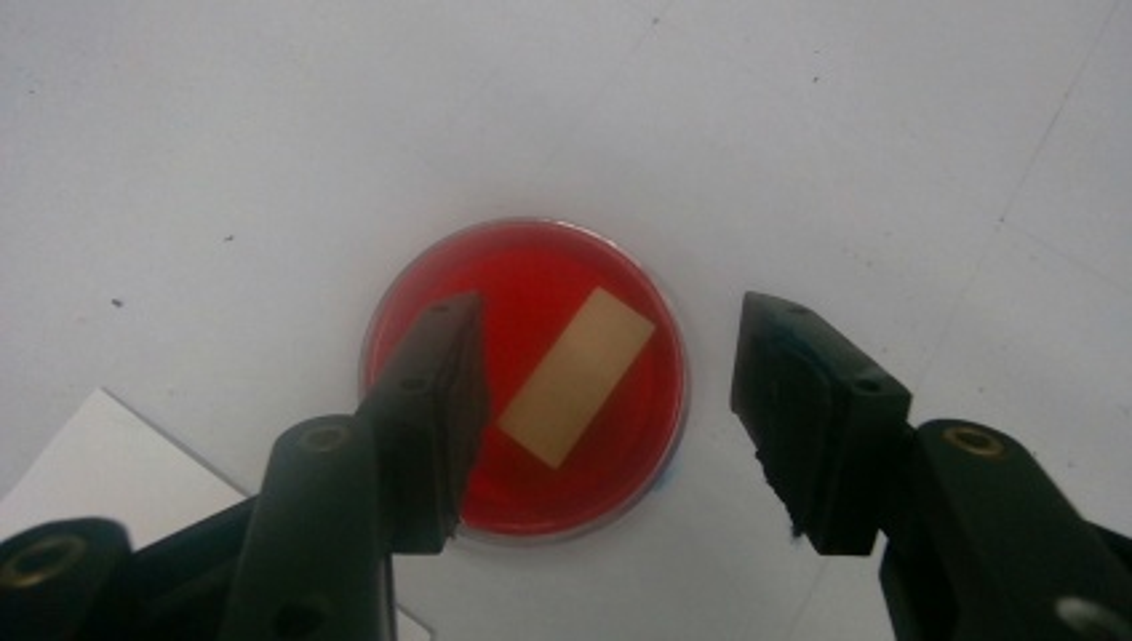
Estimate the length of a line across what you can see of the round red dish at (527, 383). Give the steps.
Physical size ≈ 7.7 cm
Edge pixels: (439, 244), (632, 500)
Size in pixels = √((632 - 439)² + (500 - 244)²) = 321 px
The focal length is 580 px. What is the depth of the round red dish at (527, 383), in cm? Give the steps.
Depth = focal length × physical size / size in pixels = 580 × 7.7 / 321 = 13.9 cm
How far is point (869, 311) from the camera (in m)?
0.161
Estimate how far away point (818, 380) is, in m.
0.077
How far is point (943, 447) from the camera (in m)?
0.066
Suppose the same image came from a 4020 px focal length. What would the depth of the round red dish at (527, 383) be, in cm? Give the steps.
Depth = focal length × physical size / size in pixels = 4020 × 7.7 / 321 = 96.4 cm
